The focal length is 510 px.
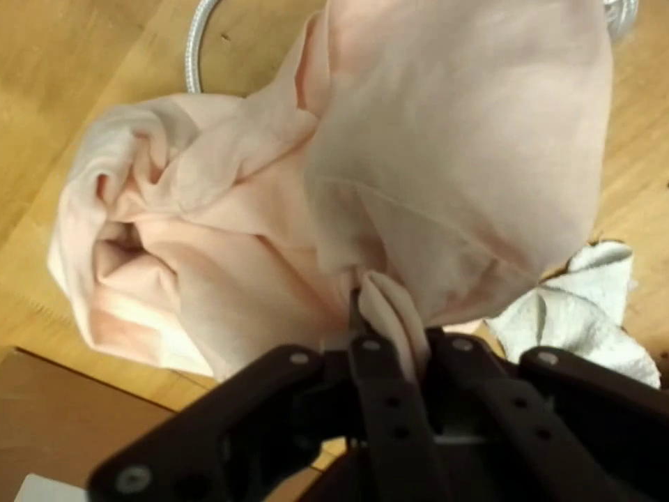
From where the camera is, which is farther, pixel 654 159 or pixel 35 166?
pixel 654 159

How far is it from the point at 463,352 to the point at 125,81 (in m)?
0.211

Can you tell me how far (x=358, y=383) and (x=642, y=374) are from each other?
0.299 m

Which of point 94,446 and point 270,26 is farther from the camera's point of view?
point 94,446

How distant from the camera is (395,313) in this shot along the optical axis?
0.457ft

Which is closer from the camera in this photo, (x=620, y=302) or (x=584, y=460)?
(x=584, y=460)

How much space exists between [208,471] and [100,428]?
0.926 ft

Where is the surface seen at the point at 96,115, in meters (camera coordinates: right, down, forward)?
(-0.123, -0.070, 0.256)

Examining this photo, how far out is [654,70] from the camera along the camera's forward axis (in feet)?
0.874

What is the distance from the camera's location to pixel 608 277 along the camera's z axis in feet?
1.054

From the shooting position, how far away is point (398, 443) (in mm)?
87

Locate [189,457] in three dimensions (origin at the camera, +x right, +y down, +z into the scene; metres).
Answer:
(-0.025, 0.036, 0.087)

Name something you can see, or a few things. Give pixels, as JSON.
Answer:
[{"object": "pale peach cloth", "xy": [460, 153]}]

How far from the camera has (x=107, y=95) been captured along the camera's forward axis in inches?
9.89

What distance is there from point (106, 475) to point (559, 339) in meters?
0.306

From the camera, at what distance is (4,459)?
274 mm

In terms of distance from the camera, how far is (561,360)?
123 millimetres

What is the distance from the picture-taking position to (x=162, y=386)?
1.170 feet
